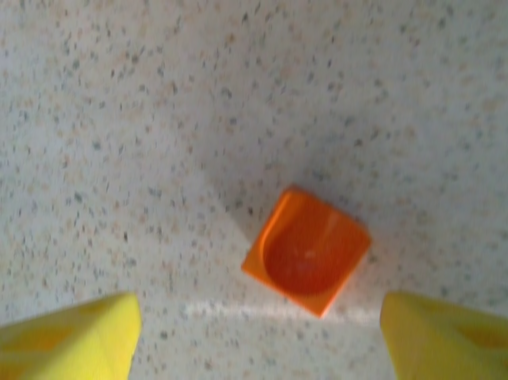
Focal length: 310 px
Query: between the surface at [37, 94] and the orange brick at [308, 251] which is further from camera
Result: The surface at [37, 94].
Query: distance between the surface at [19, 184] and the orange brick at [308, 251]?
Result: 14.1 centimeters.
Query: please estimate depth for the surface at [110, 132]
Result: 13.2 centimeters.
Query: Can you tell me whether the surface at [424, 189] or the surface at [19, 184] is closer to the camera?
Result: The surface at [424, 189].
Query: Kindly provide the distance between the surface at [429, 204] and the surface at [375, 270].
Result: 3.0 centimeters.
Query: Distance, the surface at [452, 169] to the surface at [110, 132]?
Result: 13.2 centimeters.
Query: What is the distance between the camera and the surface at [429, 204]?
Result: 10.5 centimeters.
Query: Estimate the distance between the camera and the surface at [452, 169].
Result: 10.2 centimeters.
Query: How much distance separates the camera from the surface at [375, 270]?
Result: 11.3 centimeters.
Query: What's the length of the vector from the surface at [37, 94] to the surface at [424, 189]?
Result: 16.5 centimeters.
